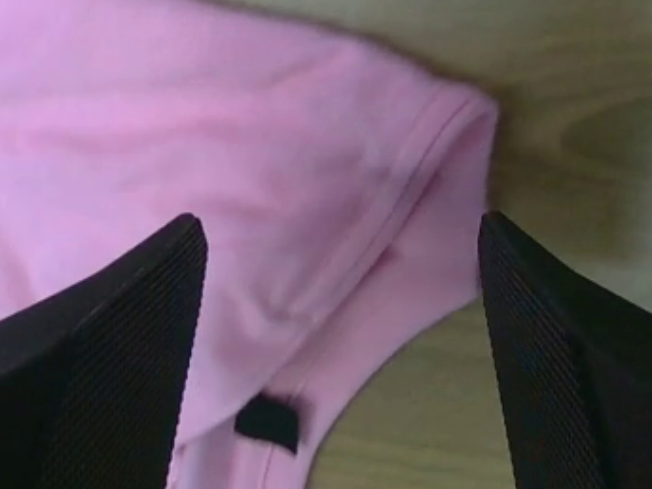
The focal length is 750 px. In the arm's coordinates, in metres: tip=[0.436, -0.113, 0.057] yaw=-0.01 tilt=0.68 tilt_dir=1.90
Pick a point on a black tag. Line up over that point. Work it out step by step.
Black tag: at (268, 421)
Going straight down, the gripper lands at: (379, 184)
Offset right in the picture ≈ -0.033 m
Offset up in the picture ≈ -0.072 m
Picture right, in the arm's axes = (cos(yaw), sin(yaw)) = (cos(-0.01), sin(-0.01)) = (1.000, -0.010)
Picture up, in the arm's axes = (-sin(yaw), cos(yaw)) = (0.010, 1.000)
Move = offset right × picture right + offset up × picture up = -0.033 × (1.000, -0.010) + (-0.072) × (0.010, 1.000) = (-0.034, -0.072) m
New position = tip + move = (0.436, -0.113) + (-0.034, -0.072) = (0.402, -0.185) m
Distance to move = √((-0.034)² + (-0.072)²) = 0.080 m
Lined up already (within 0.02 m)? 0.080 ≥ 0.02, so no
